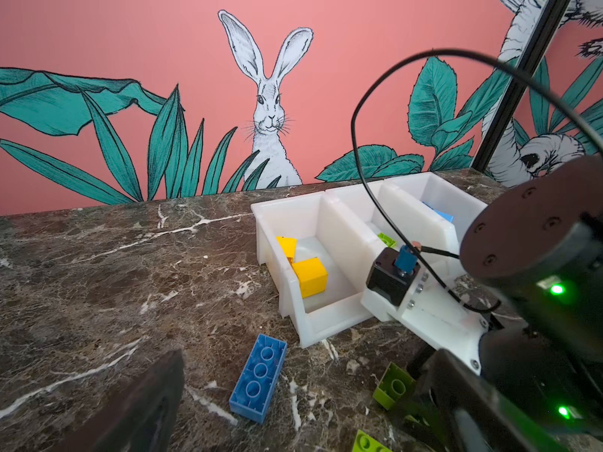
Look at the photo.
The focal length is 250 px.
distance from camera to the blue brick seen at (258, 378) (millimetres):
241
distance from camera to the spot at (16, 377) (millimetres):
247
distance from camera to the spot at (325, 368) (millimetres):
275
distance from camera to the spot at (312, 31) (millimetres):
455
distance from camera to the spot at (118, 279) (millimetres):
340
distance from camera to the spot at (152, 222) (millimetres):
433
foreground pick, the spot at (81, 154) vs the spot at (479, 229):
spot at (479, 229)
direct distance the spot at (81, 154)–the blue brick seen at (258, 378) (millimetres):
459
